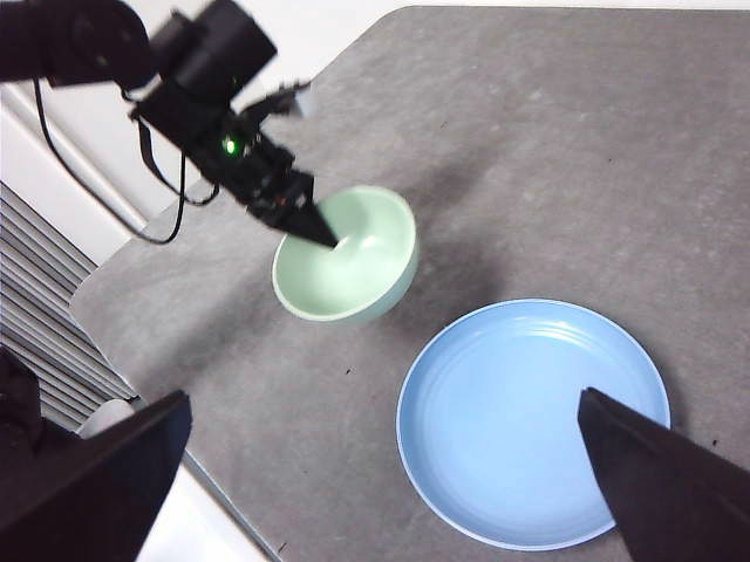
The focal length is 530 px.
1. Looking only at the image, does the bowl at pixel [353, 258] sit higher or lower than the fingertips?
Higher.
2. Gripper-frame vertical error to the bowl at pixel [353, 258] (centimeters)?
Down 8.9 cm.
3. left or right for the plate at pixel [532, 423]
Right.
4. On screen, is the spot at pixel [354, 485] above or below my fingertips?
Below.
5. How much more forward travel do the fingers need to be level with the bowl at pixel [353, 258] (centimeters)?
36.7 cm.
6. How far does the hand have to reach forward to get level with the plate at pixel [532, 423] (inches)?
9.3 in.
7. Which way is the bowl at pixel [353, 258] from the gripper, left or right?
Left.
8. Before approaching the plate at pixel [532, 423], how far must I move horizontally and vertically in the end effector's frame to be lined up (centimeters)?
Right 11.4 cm, then down 17.9 cm.
